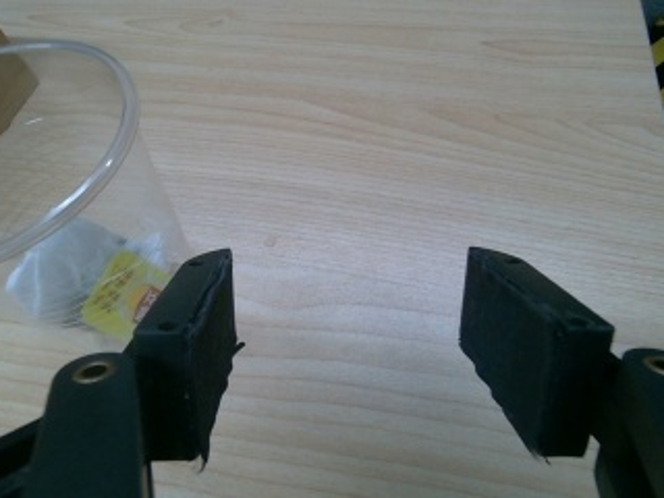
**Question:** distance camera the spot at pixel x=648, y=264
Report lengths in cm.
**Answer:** Approximately 17 cm.

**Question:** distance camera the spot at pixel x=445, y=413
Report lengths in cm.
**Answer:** Approximately 15 cm.

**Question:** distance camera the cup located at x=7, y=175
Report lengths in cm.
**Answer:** Approximately 22 cm.

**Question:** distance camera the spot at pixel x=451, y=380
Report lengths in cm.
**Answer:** Approximately 16 cm.

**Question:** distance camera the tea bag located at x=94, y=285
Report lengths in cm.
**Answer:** Approximately 15 cm.

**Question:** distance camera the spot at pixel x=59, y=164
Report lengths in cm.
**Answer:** Approximately 22 cm.

